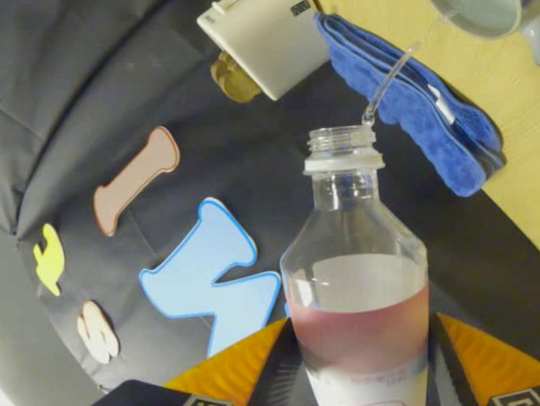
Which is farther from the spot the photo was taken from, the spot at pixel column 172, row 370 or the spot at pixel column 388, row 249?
the spot at pixel column 172, row 370

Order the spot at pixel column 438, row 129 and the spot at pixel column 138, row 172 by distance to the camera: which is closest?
the spot at pixel column 438, row 129

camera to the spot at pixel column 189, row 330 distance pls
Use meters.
~0.62 metres

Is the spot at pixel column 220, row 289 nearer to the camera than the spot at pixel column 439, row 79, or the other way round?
the spot at pixel column 439, row 79

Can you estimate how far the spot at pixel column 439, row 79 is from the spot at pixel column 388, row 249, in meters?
~0.35 metres

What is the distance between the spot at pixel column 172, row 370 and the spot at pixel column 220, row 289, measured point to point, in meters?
~0.32 metres

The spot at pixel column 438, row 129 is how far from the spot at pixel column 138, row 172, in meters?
~0.65 metres

